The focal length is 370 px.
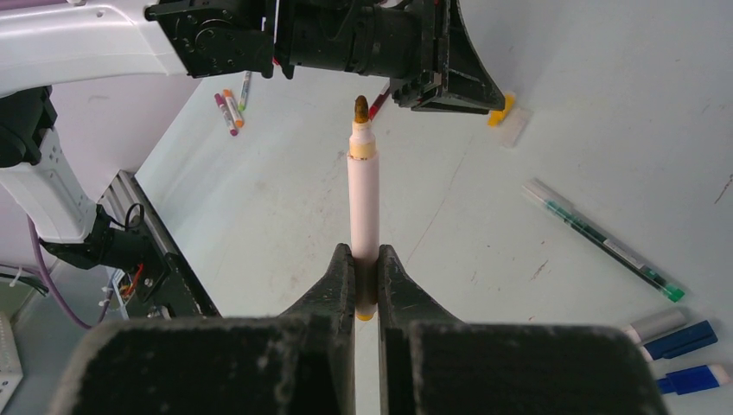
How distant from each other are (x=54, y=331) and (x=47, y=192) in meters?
0.475

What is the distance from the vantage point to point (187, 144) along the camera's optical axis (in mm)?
729

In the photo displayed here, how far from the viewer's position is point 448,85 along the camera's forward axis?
12.52 inches

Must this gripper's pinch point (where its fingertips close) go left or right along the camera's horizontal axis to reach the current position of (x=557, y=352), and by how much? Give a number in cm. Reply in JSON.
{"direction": "right", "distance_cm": 1.8}

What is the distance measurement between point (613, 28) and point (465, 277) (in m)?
0.281

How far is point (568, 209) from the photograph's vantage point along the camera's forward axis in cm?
31.9

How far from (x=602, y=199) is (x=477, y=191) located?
0.107 m

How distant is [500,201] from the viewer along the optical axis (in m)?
0.353

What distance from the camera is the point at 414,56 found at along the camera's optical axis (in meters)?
0.313

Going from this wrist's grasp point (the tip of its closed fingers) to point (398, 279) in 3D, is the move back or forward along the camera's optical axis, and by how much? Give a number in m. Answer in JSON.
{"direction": "back", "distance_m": 0.045}

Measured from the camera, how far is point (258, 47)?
0.271 m

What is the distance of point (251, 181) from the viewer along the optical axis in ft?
1.875

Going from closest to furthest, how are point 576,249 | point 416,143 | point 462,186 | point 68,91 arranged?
point 576,249 < point 462,186 < point 416,143 < point 68,91

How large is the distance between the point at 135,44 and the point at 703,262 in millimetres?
435

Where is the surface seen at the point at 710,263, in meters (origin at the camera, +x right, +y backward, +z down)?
(0.237, -0.256, 0.039)

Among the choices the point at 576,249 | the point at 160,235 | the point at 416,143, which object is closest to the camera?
the point at 576,249

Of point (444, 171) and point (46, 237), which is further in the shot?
point (46, 237)

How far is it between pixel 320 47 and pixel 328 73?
0.291 meters

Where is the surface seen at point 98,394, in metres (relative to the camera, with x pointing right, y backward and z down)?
(-0.023, -0.031, 0.016)

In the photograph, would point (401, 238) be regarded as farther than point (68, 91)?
No

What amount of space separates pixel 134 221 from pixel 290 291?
17.38 inches

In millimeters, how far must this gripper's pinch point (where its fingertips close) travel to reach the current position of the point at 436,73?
208

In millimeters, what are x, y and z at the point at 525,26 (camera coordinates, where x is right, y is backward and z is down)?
(174, -413, -203)

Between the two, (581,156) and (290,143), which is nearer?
(581,156)

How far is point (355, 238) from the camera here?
119 mm

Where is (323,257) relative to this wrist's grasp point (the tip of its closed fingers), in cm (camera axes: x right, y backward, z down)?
(-5.4, -29.2, 4.0)

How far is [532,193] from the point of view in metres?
0.339
